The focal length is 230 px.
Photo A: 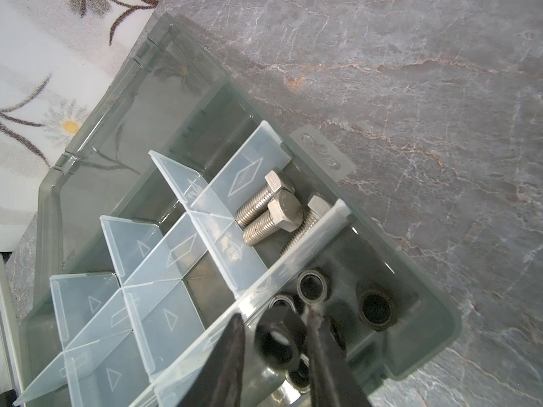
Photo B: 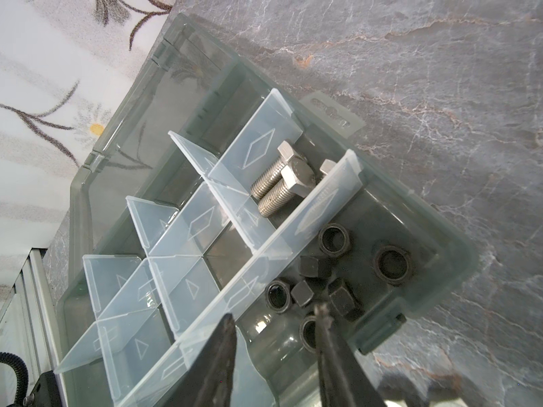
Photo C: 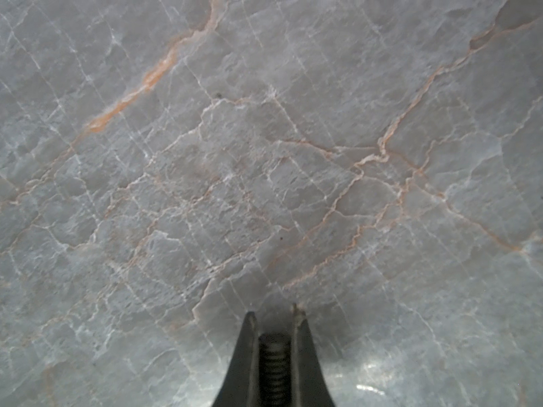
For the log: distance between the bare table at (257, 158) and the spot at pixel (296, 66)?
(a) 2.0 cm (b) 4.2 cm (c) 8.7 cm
(b) 4.2 cm
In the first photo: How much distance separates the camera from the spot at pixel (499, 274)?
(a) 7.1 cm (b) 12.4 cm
(b) 12.4 cm
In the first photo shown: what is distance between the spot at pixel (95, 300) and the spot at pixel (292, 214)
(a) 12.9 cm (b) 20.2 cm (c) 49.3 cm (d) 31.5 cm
(b) 20.2 cm
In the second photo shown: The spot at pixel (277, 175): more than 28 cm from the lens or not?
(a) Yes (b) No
(b) No
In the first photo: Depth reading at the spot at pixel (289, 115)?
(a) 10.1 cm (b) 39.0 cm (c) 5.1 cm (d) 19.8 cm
(d) 19.8 cm
